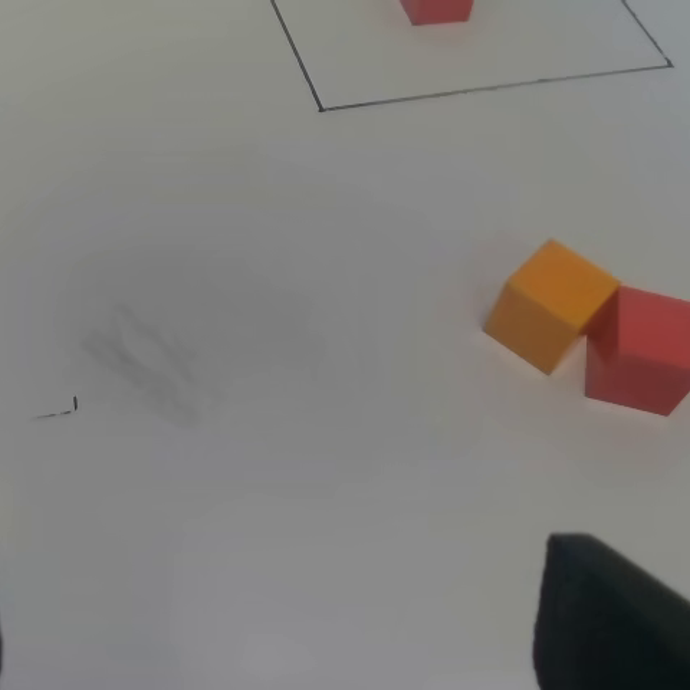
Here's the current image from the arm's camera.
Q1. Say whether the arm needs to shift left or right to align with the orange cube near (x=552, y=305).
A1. right

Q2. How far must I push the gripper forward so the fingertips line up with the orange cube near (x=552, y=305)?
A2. 25.8 cm

